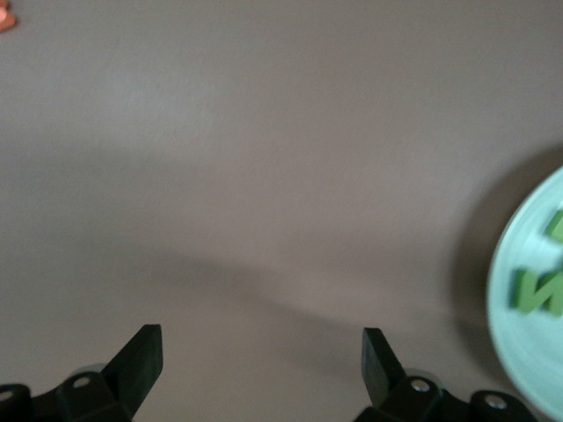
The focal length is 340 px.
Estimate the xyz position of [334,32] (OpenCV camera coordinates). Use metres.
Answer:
(0.034, -0.122, 0.227)

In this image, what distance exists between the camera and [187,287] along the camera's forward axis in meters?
0.25

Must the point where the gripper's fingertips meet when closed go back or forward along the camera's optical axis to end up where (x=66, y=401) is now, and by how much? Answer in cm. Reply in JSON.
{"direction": "back", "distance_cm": 6.9}

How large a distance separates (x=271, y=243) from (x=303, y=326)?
0.219 ft

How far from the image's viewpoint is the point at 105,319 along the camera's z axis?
25.9cm

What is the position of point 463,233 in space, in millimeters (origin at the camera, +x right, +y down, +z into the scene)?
(125, 13, 237)

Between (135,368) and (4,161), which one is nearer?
(135,368)

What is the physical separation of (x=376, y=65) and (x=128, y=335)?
26.7 cm

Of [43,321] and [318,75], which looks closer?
[318,75]

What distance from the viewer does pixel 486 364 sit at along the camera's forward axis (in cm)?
24.7

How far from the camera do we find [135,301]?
0.26 meters

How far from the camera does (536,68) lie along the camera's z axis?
0.22 metres

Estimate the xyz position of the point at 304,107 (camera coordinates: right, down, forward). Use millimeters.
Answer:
(14, -73, 234)

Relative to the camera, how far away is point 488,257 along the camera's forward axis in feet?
0.78

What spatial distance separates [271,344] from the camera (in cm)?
25.4

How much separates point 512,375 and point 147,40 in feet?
1.10

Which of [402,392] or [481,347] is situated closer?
[402,392]

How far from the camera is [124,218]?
0.25m

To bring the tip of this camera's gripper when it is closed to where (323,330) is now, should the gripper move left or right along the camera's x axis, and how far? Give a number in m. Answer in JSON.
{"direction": "right", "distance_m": 0.039}

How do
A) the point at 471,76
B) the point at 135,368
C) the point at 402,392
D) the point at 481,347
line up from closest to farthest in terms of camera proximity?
the point at 402,392 → the point at 135,368 → the point at 471,76 → the point at 481,347

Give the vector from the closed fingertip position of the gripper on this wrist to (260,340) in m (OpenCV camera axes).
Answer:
(-0.007, 0.032, 0.090)

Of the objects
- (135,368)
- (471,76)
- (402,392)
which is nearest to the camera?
(402,392)

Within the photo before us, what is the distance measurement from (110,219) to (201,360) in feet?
0.41

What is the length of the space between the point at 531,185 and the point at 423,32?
5.01 inches

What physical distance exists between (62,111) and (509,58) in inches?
12.21

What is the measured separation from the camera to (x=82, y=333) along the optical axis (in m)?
0.26

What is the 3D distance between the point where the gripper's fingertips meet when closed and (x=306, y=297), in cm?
8.9
